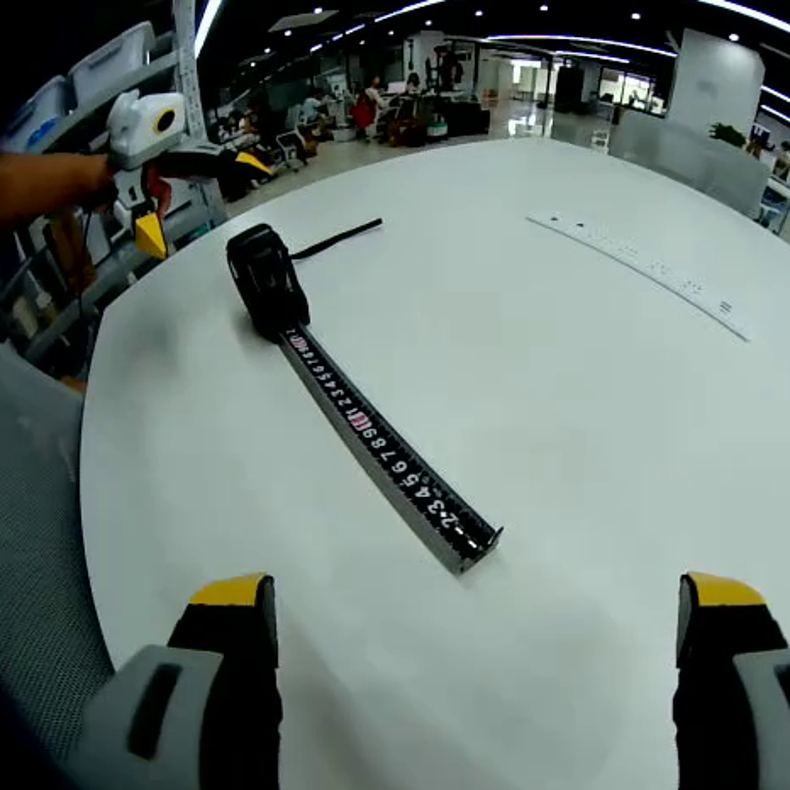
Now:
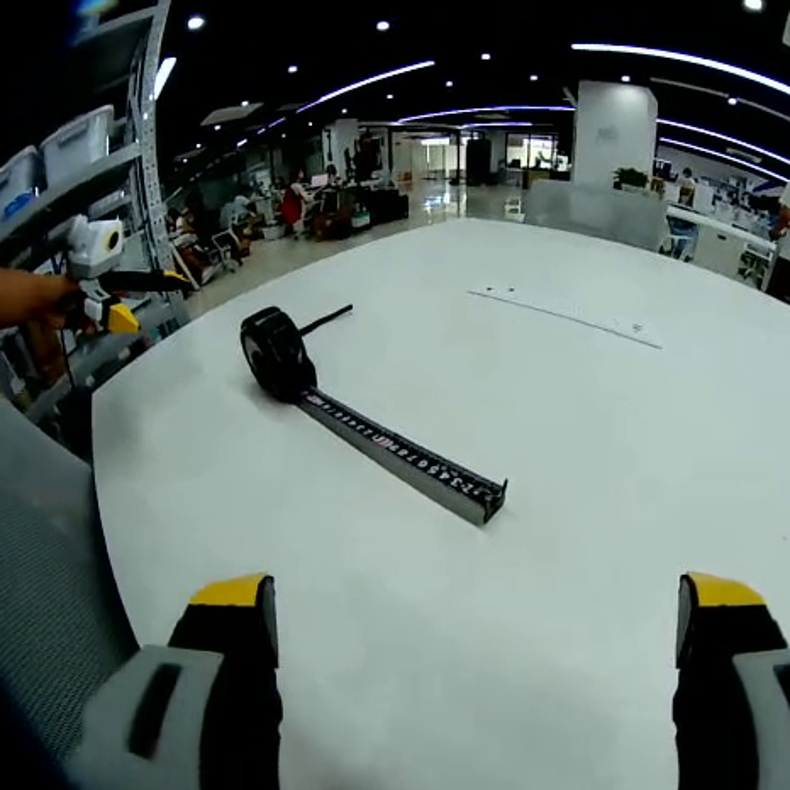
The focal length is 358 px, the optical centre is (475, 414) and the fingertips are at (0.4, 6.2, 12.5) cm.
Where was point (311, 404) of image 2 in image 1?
[292, 347]
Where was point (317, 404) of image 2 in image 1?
[299, 348]
